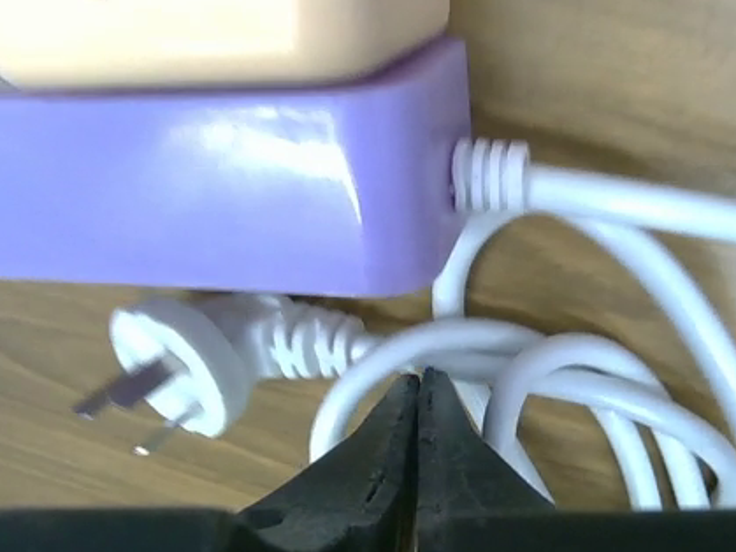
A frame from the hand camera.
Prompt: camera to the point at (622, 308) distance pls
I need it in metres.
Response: The camera is 0.155m from the point at (622, 308).

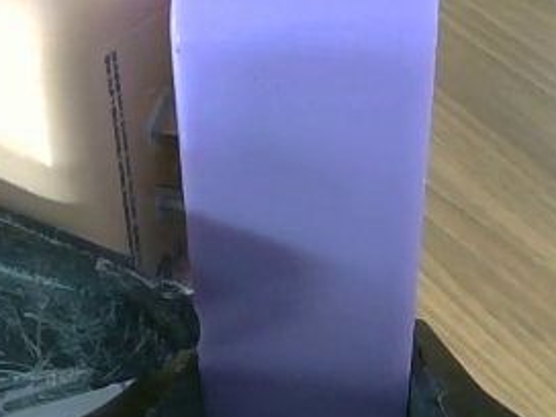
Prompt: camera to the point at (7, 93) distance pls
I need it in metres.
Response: The camera is 0.096m from the point at (7, 93).

